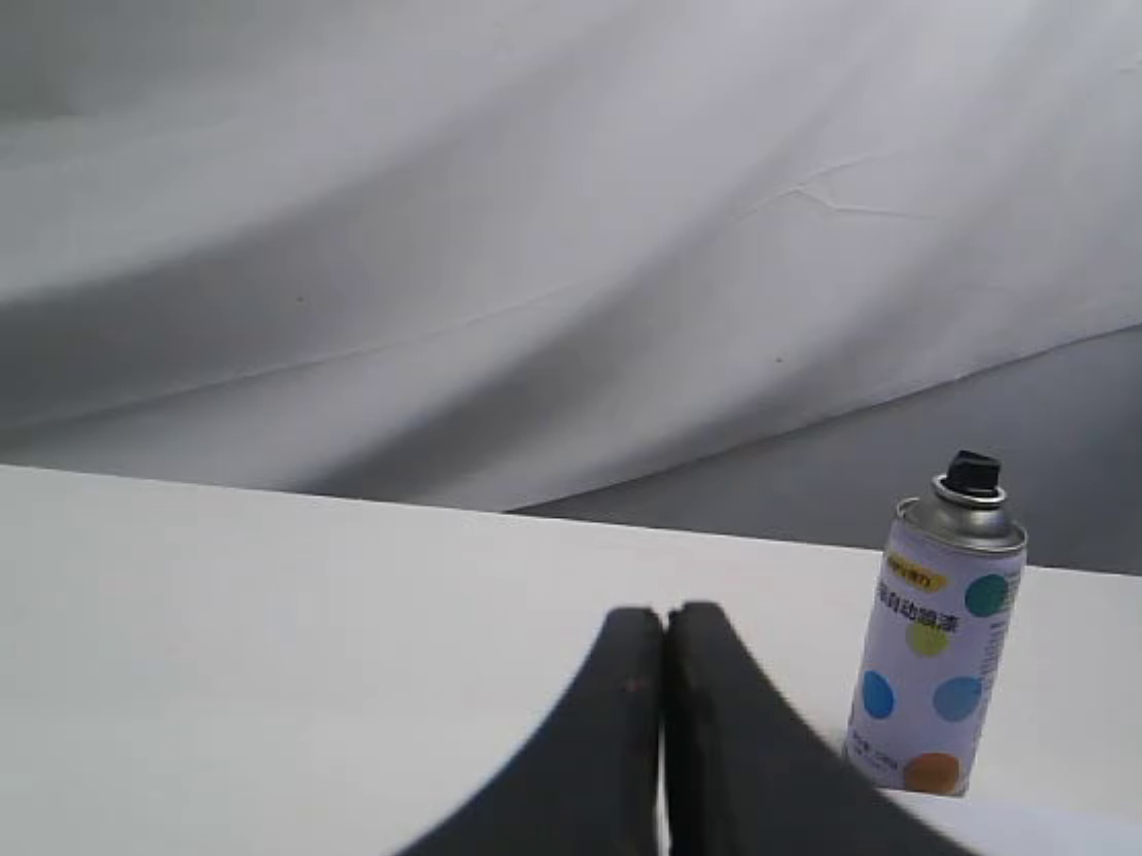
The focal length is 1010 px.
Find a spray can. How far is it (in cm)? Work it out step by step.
Location: (941, 657)
Endpoints: (873, 607), (1005, 640)
Apparent span = √((1005 - 873)² + (640 - 607)²) = 136 px
True span ≈ 5.8 cm
Distance from the camera = focal length · true span / apparent span = 1010 · 5.8 / 136 = 43.1 cm
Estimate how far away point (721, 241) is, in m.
0.913
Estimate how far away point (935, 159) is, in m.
0.911
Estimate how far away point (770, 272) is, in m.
0.926
